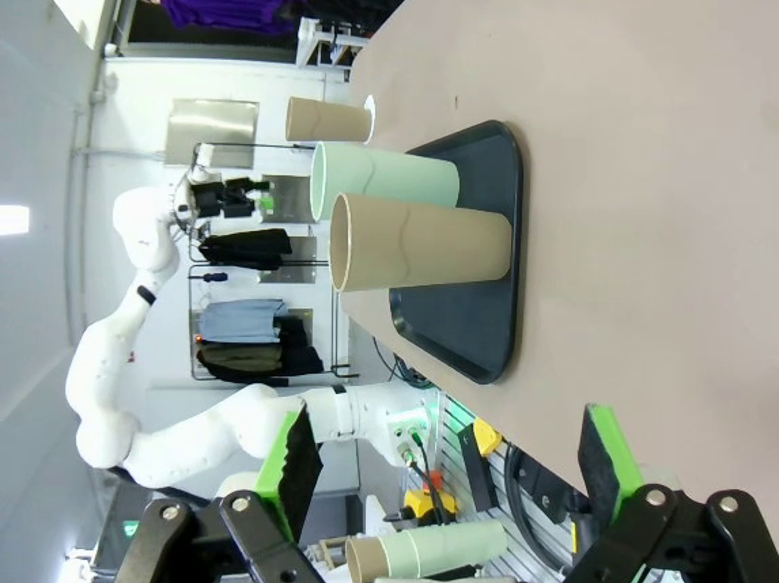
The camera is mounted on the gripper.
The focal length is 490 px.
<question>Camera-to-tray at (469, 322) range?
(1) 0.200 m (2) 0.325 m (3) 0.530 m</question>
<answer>3</answer>
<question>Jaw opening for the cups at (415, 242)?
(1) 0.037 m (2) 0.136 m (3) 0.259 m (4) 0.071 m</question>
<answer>4</answer>
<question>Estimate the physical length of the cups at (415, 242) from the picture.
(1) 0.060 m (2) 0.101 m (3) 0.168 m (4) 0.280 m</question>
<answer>3</answer>
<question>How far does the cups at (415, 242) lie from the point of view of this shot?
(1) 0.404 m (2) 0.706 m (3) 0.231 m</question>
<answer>1</answer>
